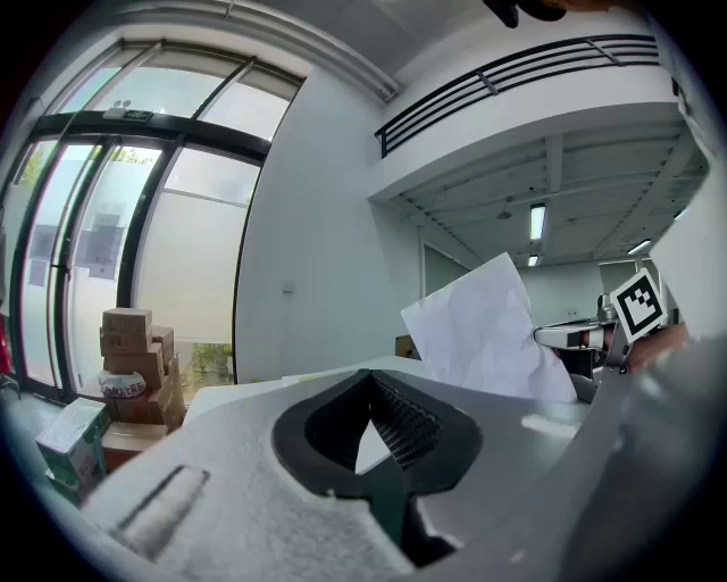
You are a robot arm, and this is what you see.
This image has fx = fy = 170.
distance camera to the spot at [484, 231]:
2.88 m
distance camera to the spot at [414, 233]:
2.55 m
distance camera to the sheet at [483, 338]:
0.25 m
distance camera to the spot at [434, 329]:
0.29 m
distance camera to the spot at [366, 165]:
1.94 m
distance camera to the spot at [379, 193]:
1.85 m
